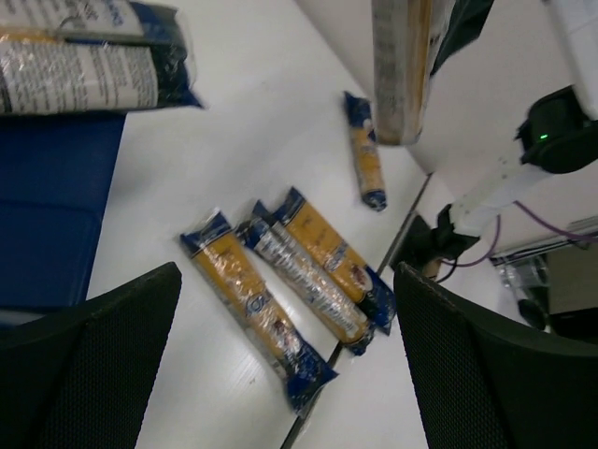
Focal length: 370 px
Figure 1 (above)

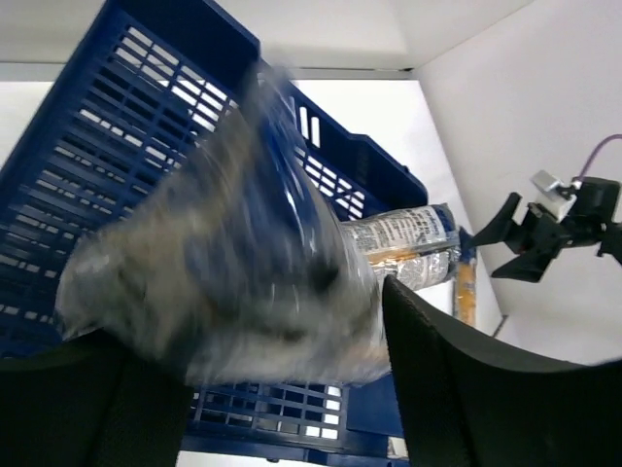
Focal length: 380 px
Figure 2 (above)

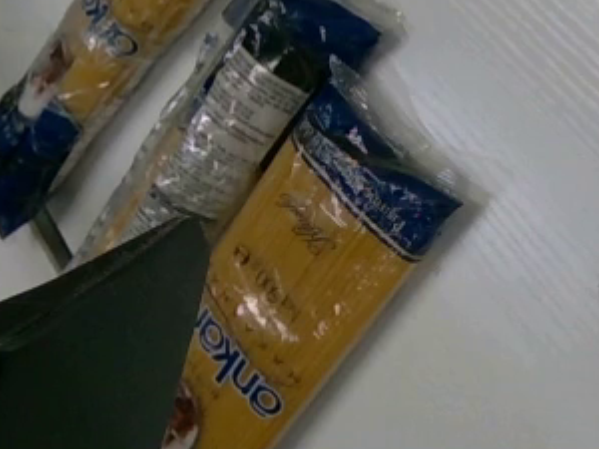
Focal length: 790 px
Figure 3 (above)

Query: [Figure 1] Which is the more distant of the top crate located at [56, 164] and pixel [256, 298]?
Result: pixel [256, 298]
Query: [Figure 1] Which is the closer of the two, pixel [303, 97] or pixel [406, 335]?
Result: pixel [406, 335]
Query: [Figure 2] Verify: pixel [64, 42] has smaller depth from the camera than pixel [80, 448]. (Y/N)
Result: N
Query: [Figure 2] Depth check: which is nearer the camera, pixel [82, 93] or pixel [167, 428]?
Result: pixel [167, 428]
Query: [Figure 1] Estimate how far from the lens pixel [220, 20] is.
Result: 69.6 centimeters
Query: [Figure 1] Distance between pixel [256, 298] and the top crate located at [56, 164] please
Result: 31.0 centimeters
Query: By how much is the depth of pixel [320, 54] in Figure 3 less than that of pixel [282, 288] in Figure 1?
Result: 22.5 centimeters
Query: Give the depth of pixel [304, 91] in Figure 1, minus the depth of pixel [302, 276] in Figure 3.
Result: 42.6 centimeters
